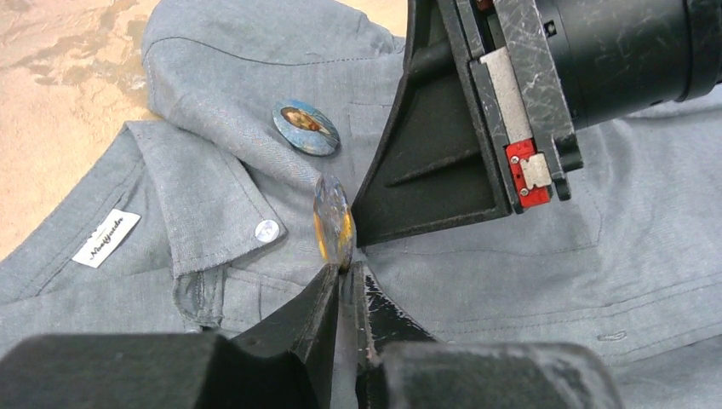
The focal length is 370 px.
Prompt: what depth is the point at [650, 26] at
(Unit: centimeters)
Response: ~9.8 cm

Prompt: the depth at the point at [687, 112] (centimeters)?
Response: ~26.4 cm

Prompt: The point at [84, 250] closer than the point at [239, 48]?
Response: Yep

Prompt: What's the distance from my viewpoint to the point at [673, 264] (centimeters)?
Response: ~20.8 cm

